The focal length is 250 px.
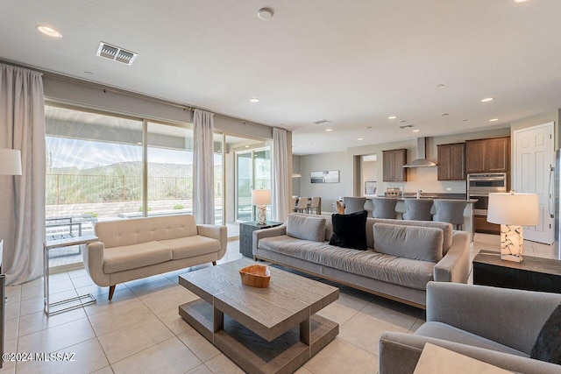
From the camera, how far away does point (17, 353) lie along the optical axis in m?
1.92

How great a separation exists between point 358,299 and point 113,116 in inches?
183

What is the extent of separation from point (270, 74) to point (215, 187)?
115 inches

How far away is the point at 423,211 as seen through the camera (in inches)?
199

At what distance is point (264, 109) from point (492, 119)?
17.2ft

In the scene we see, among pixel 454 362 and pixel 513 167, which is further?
pixel 513 167

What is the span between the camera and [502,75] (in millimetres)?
3494

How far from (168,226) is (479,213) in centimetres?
746

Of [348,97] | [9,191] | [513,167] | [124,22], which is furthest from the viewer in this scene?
[513,167]

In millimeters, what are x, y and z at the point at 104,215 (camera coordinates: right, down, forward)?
(-2922, 481, 4219)

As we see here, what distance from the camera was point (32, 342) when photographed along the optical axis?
2049 mm

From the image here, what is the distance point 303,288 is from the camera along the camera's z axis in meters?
2.11

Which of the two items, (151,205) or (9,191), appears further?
(151,205)

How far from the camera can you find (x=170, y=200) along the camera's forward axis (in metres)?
4.89

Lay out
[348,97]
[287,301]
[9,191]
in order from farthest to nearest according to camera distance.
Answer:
[348,97] → [9,191] → [287,301]

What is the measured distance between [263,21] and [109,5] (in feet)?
4.28

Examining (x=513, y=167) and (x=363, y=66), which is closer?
(x=363, y=66)

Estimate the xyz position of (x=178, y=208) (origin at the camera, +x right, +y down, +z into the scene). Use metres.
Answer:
(-2.01, 0.43, 5.00)

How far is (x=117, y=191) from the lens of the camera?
170 inches

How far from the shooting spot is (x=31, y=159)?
3.32m

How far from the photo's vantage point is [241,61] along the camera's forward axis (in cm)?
311

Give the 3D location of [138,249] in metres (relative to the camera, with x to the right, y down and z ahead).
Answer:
(-1.77, 0.78, 3.17)

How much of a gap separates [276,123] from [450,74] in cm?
362
